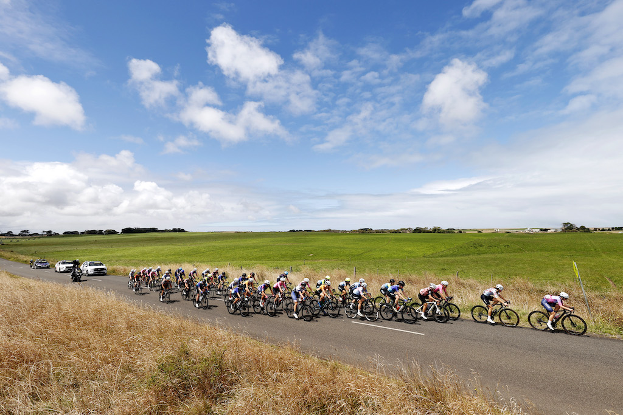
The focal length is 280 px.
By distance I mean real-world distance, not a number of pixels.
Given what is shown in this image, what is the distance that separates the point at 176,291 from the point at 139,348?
746 inches

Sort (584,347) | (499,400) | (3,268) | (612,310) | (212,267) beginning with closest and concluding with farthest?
(499,400)
(584,347)
(612,310)
(212,267)
(3,268)

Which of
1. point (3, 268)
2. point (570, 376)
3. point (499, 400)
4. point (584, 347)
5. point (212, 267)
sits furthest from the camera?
point (3, 268)

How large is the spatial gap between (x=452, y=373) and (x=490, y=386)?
875 mm

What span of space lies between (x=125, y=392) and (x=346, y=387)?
14.5 feet

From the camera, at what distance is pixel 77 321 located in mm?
9141

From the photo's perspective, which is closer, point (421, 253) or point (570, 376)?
point (570, 376)

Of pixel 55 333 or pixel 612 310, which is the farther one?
pixel 612 310

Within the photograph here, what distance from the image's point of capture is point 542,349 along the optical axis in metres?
9.76

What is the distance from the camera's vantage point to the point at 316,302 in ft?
53.0

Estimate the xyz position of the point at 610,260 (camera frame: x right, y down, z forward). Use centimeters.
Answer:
(4178, 740, 3947)

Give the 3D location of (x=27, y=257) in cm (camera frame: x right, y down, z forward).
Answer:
(-6895, 1227, 6862)

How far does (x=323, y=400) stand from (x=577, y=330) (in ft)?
39.3

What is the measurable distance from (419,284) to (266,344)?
1775 cm

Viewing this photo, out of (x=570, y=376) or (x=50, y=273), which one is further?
(x=50, y=273)

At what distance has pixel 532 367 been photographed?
8.29m

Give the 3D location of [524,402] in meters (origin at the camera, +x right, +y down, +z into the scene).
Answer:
(4.87, 4.47, 6.47)

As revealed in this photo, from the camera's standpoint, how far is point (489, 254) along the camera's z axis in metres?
49.8

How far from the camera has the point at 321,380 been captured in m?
5.89

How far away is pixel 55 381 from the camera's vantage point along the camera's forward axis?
588 cm

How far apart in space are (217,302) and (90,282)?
18.9m

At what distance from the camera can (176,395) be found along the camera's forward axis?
5.66 meters

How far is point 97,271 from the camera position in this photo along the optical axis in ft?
120
